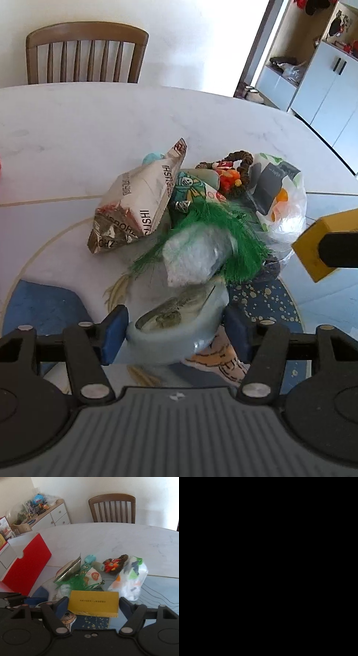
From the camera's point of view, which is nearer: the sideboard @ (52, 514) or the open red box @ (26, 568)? the open red box
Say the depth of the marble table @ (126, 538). 394 mm
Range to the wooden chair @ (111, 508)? 1011 mm
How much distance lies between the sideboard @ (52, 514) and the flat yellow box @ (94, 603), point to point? 1088 mm
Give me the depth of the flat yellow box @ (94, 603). 128 mm
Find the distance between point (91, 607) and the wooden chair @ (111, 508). 1116 mm
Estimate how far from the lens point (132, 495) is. 877 mm
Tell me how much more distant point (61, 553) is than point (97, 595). 289 mm
